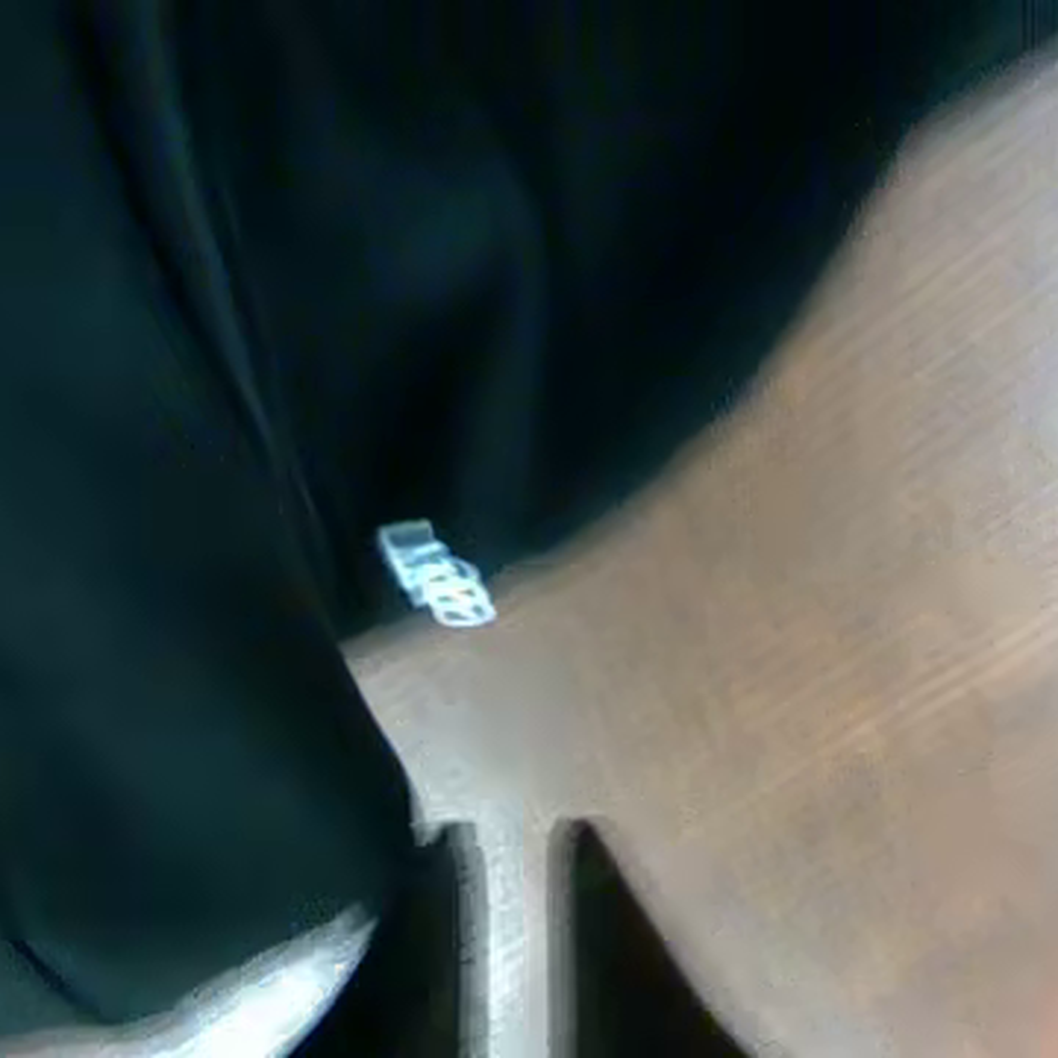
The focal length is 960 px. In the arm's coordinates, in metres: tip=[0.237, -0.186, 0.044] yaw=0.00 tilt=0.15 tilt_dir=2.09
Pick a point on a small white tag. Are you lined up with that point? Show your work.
Small white tag: pixel (442, 583)
Where the gripper would land: (548, 639)
Offset right in the image ≈ -0.015 m
Offset up in the image ≈ 0.011 m
Image right, in the arm's axes = (cos(yaw), sin(yaw)) = (cos(0.00), sin(0.00)) = (1.000, 0.000)
Image up, in the arm's axes = (-sin(yaw), cos(yaw)) = (0.000, 1.000)
Move = offset right · image right + offset up · image up = -0.015 · (1.000, 0.000) + 0.011 · (0.000, 1.000) = (-0.015, 0.011) m
Goal = tip + move = (0.237, -0.186) + (-0.015, 0.011) = (0.222, -0.175) m
Length of the move = √((-0.015)² + 0.011²) = 0.019 m
Lined up (within 0.02 m)? 0.019 < 0.02, so yes
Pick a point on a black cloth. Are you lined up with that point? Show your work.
Black cloth: pixel (107, 295)
Where the gripper would land: (548, 639)
Offset right in the image ≈ -0.060 m
Offset up in the image ≈ 0.051 m
Image right, in the arm's axes = (cos(yaw), sin(yaw)) = (cos(0.00), sin(0.00)) = (1.000, 0.000)
Image up, in the arm's axes = (-sin(yaw), cos(yaw)) = (0.000, 1.000)
Move = offset right · image right + offset up · image up = -0.060 · (1.000, 0.000) + 0.051 · (0.000, 1.000) = (-0.060, 0.051) m
Goal = tip + move = (0.237, -0.186) + (-0.060, 0.051) = (0.177, -0.135) m
Length of the move = √((-0.060)² + 0.051²) = 0.079 m
Lined up (within 0.02 m)? 0.079 ≥ 0.02, so no
